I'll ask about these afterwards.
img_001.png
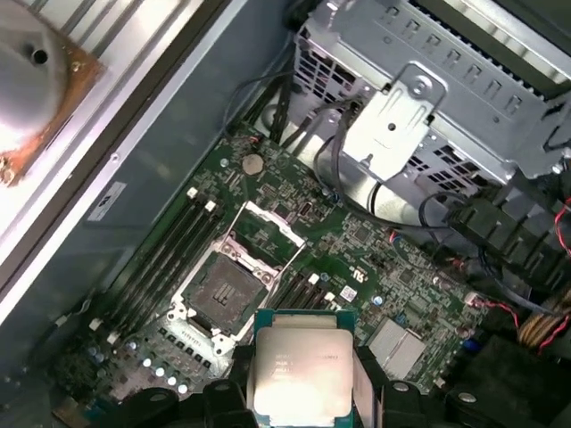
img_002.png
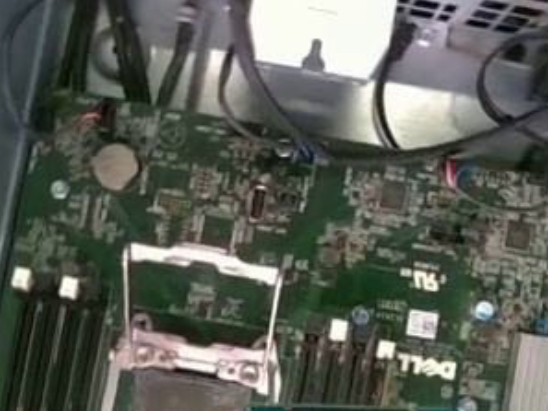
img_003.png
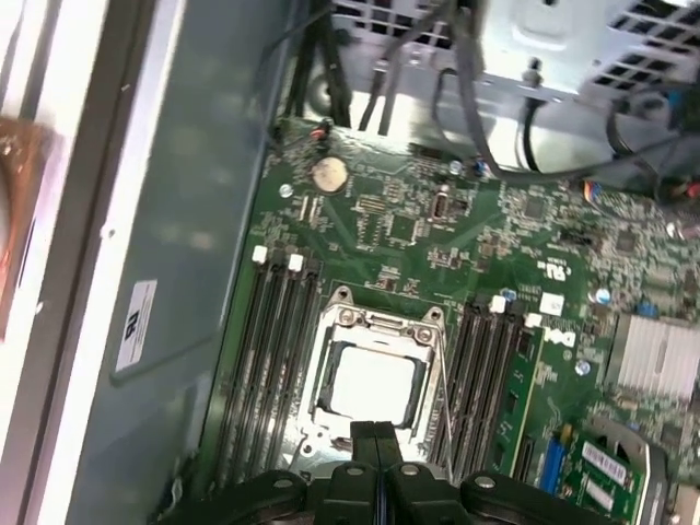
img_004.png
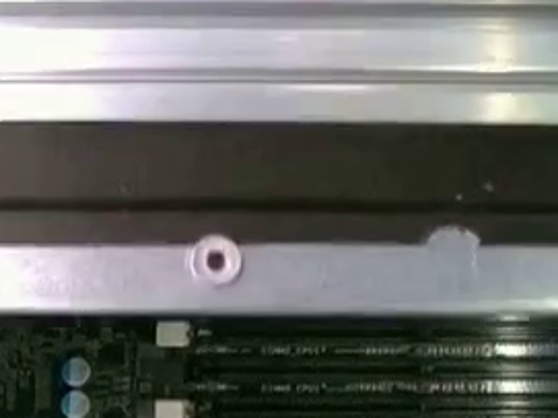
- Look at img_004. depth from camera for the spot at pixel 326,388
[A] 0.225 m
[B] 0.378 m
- [A] 0.225 m
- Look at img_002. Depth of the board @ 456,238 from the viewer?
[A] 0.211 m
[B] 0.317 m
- [B] 0.317 m
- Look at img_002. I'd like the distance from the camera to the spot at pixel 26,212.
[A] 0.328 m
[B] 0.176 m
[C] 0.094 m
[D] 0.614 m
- [A] 0.328 m
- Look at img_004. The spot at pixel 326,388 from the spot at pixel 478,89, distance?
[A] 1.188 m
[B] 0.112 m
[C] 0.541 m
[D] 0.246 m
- [B] 0.112 m
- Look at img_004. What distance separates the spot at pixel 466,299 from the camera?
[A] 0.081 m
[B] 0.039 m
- [A] 0.081 m
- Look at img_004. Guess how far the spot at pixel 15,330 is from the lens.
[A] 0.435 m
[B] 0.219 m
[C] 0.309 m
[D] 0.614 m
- [B] 0.219 m
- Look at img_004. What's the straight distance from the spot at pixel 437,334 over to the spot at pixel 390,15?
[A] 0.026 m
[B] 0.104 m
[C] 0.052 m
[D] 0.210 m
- [B] 0.104 m
